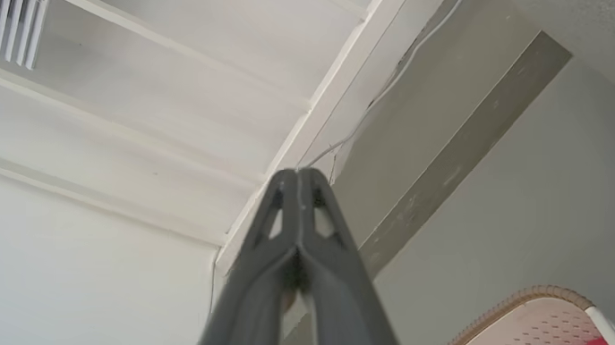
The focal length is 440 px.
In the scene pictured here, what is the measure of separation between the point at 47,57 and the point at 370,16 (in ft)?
2.20

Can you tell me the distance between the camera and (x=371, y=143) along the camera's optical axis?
3.061 feet

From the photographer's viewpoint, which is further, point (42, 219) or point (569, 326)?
point (42, 219)

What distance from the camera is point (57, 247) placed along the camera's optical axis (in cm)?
86.5

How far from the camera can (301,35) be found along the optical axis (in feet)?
3.16

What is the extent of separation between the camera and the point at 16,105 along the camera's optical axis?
2.784ft

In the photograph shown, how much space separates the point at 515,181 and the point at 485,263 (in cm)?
12.5

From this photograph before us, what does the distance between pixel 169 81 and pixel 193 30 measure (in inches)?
5.05

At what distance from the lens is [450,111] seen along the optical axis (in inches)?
28.54

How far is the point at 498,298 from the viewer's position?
0.61 metres

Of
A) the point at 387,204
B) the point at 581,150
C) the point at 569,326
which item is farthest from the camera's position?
the point at 387,204

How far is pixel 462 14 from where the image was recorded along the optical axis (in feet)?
2.60

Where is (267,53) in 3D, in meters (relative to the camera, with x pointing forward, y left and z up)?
(0.980, 0.091, 0.271)

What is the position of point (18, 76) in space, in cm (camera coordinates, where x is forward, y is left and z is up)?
(71.2, 49.5, 16.4)

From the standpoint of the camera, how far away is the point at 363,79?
3.233ft

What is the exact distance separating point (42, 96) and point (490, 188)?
75.4 centimetres

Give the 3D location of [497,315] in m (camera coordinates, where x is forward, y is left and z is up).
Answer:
(0.431, -0.179, -0.135)

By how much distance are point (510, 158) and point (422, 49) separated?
314mm

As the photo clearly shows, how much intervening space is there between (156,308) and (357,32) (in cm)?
70.0

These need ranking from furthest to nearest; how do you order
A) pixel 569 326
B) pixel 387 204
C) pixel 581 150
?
pixel 387 204, pixel 581 150, pixel 569 326

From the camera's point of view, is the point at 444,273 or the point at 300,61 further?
the point at 300,61

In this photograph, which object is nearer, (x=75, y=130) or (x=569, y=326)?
(x=569, y=326)

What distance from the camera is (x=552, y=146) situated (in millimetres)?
612
